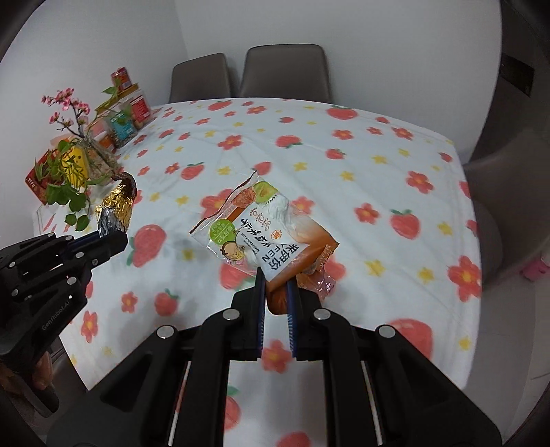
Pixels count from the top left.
pixel [146, 309] camera distance = 22.0 centimeters
distant one of pixel [252, 271], pixel [414, 262] = Pixel [414, 262]
pixel [261, 42] → pixel [146, 309] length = 118.8 centimeters
extra depth of pixel [352, 116] over pixel [264, 368] = 27.0 centimeters
